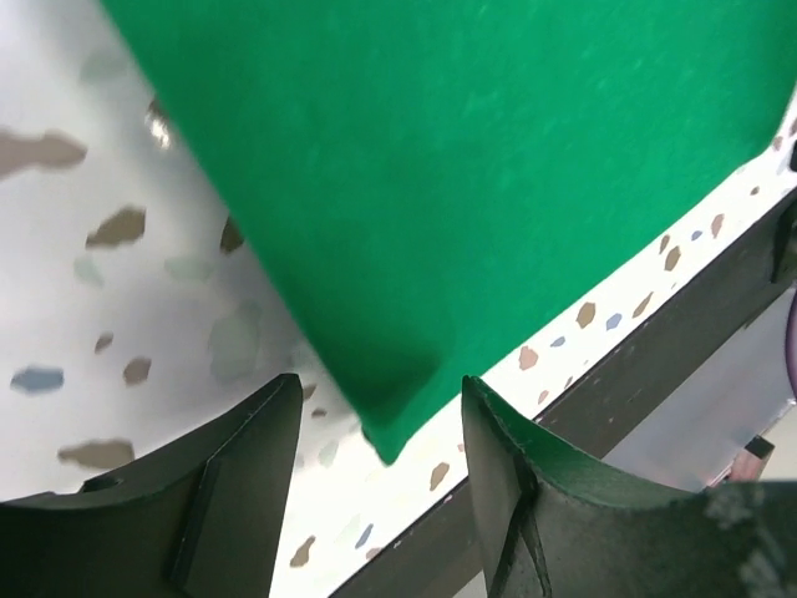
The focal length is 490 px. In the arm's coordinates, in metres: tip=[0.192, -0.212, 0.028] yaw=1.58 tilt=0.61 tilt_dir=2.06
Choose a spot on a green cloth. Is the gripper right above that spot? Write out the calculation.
Green cloth: pixel (436, 168)
Going straight down, the gripper lands at: (367, 368)
Gap right in the image ≈ 0.024 m
Gap up in the image ≈ 0.061 m
Image right, in the arm's axes = (cos(yaw), sin(yaw)) = (cos(1.58), sin(1.58)) = (-0.009, 1.000)
Image up, in the arm's axes = (-sin(yaw), cos(yaw)) = (-1.000, -0.009)
Move = gap right × image right + gap up × image up = 0.024 × (-0.009, 1.000) + 0.061 × (-1.000, -0.009) = (-0.061, 0.023) m
New position = tip + move = (0.192, -0.212) + (-0.061, 0.023) = (0.131, -0.189) m
Distance to move = √((-0.061)² + 0.023²) = 0.065 m
Lined up (within 0.02 m)? 0.065 ≥ 0.02, so no
